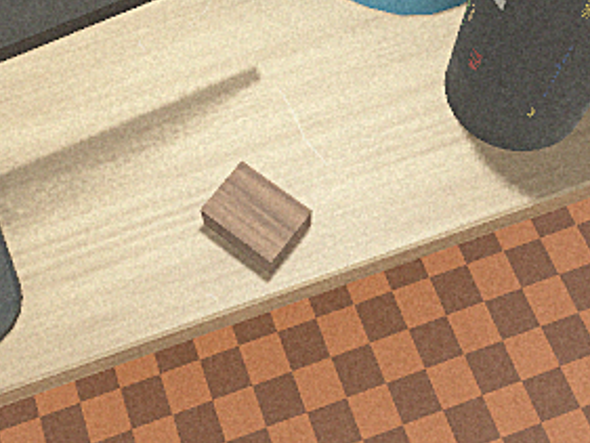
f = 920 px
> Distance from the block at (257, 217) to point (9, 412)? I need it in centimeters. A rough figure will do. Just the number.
99
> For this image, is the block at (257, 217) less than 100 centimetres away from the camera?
yes
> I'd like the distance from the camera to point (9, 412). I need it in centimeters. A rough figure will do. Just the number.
133
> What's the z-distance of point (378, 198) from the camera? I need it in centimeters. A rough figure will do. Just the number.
49
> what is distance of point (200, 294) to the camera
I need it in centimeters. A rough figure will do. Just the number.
47
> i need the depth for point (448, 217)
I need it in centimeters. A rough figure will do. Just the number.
48
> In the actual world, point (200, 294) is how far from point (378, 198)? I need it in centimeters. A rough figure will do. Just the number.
11
